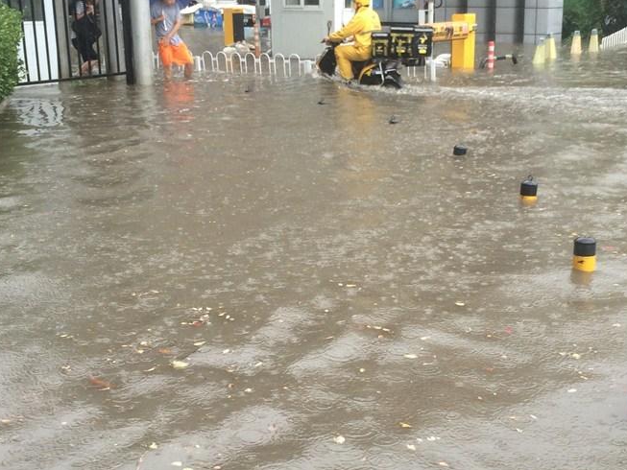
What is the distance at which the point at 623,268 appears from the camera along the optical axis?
6.14 meters

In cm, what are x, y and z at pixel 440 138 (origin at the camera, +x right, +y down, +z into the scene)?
(141, -107, 1100)

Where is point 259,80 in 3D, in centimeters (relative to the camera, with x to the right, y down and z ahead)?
(-93, -270, 1745)

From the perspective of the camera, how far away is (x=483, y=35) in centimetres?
2471

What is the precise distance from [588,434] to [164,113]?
10.0 metres

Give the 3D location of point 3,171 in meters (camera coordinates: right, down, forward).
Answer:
(-2.89, -0.59, 9.46)

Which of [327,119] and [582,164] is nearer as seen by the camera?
[582,164]

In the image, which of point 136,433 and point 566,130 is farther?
point 566,130

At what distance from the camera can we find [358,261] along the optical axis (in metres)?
6.41

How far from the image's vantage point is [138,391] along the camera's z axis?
4523 millimetres

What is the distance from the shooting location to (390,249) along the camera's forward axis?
667 centimetres

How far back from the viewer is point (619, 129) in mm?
11463

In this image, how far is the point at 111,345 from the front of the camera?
507 centimetres

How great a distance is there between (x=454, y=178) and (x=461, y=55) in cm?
1064

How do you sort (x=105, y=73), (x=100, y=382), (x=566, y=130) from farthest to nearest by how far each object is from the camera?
(x=105, y=73), (x=566, y=130), (x=100, y=382)

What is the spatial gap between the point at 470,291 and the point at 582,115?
741 cm

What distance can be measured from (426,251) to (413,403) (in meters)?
2.41

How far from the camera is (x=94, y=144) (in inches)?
429

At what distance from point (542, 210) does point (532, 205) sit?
132mm

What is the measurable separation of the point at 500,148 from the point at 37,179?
4.65 metres

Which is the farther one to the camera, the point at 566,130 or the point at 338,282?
the point at 566,130

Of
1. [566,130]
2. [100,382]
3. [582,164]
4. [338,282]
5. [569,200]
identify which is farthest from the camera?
[566,130]

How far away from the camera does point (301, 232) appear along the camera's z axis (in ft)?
23.4
